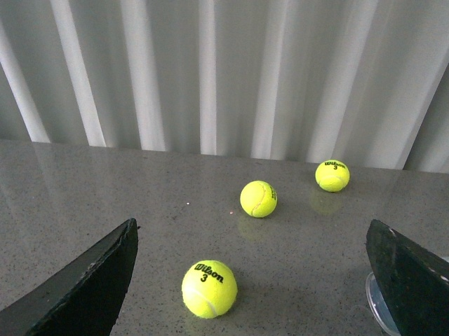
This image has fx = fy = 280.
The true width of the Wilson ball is 6.7 centimetres.
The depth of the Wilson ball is 32.7 centimetres.
